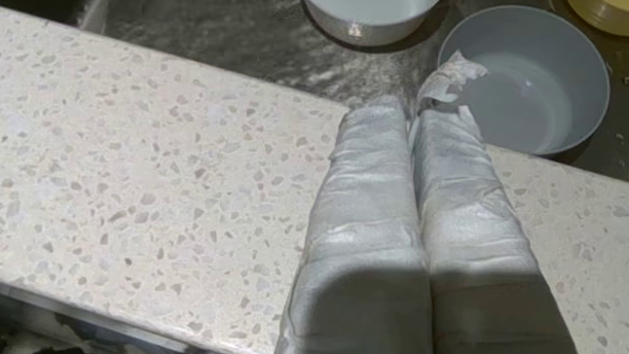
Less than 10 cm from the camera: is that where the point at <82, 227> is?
no
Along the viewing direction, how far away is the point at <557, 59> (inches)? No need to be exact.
19 in
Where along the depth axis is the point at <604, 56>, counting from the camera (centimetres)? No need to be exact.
51 cm
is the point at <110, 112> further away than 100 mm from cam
yes
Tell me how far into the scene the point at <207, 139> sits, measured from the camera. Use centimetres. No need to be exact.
24 cm
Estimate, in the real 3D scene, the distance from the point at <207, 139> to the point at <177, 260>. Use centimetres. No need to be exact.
5 cm
